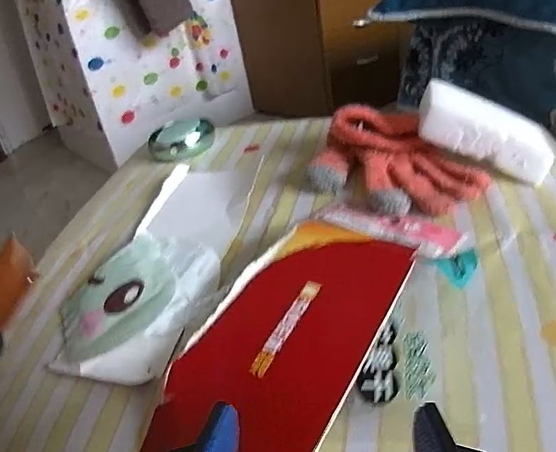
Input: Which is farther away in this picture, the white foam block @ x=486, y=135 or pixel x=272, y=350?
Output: The white foam block @ x=486, y=135 is further.
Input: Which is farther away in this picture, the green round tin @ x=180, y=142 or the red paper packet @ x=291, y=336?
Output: The green round tin is further.
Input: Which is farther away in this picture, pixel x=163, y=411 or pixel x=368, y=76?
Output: Pixel x=368, y=76 is further.
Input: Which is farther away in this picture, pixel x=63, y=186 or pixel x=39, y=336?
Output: Pixel x=63, y=186 is further.
